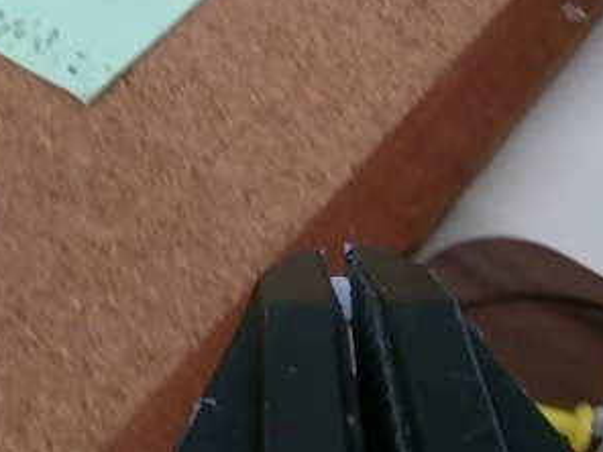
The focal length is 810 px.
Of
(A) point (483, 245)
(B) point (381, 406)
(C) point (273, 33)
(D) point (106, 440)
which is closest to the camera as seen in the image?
(B) point (381, 406)

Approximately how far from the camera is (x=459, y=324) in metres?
0.077

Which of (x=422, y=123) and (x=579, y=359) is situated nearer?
(x=579, y=359)

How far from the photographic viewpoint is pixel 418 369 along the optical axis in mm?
72

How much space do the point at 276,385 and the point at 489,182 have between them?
114 mm

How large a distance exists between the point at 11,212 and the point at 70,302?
23mm

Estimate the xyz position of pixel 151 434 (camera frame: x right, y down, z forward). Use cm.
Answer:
(-2.4, 3.4, 13.1)

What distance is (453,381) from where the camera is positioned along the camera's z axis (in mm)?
71

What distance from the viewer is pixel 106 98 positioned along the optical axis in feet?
0.551

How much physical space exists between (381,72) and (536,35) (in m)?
0.038

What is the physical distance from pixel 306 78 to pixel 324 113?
10mm

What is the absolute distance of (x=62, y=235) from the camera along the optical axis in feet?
0.492

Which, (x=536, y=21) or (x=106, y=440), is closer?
(x=106, y=440)

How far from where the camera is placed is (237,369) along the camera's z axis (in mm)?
75

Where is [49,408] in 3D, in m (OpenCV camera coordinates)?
(-0.042, 0.031, 0.133)

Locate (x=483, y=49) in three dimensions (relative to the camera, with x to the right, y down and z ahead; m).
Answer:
(0.041, -0.040, 0.183)

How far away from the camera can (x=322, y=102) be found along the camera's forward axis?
17.3 centimetres

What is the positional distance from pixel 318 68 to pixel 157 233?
54 millimetres

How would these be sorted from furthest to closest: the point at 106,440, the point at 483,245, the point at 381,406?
the point at 483,245, the point at 106,440, the point at 381,406

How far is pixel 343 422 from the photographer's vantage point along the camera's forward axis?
67 mm

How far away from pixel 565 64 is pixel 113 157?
108 mm

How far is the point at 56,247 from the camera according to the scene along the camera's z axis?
0.149m

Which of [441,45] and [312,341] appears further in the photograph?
[441,45]
